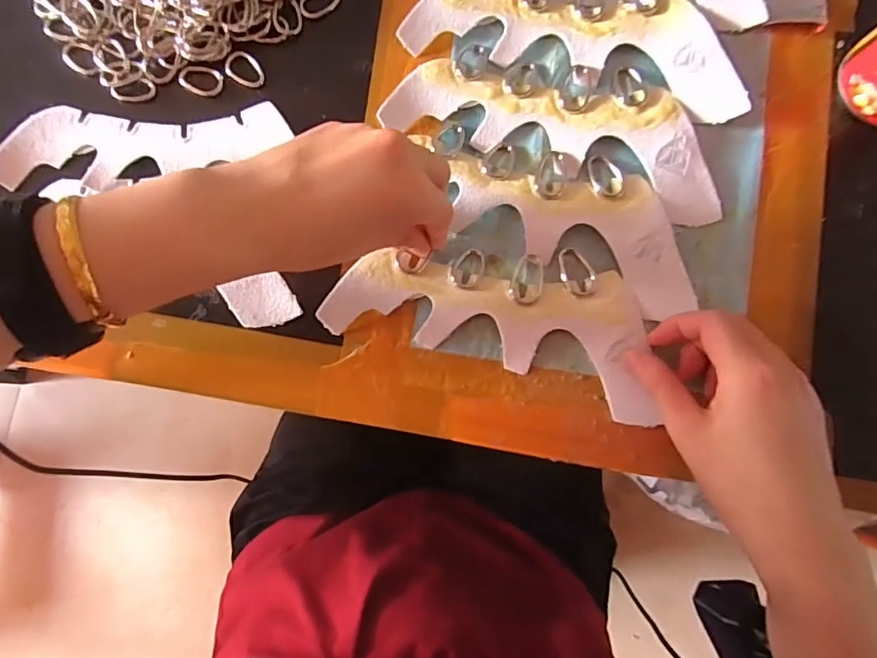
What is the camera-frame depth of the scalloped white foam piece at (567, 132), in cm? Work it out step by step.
Opposite edges: (387, 97), (722, 210)
Physical span across the line of sight ≈ 22.8 cm
Apparent span = √((722 - 387)² + (210 - 97)²) = 354 px
Focal length ≈ 510 px
Distance from the camera = focal length · physical span / apparent span = 510 · 22.8 / 354 = 32.8 cm
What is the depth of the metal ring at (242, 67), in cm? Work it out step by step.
Opposite edges: (224, 71), (263, 71)
Physical span across the line of sight ≈ 2.6 cm
Apparent span = 263 - 224 = 39 px
Distance from the camera = focal length · physical span / apparent span = 510 · 2.6 / 39 = 34.0 cm
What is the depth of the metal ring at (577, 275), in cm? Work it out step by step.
Opposite edges: (559, 252), (592, 294)
Physical span across the line of sight ≈ 3.4 cm
Apparent span = √((592 - 559)² + (294 - 252)²) = 53 px
Distance from the camera = focal length · physical span / apparent span = 510 · 3.4 / 53 = 32.7 cm
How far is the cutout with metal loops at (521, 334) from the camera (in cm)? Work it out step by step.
Opposite edges: (316, 312), (660, 417)
Physical span across the line of sight ≈ 22.3 cm
Apparent span = √((660 - 316)² + (417 - 312)²) = 360 px
Distance from the camera = focal length · physical span / apparent span = 510 · 22.3 / 360 = 31.6 cm
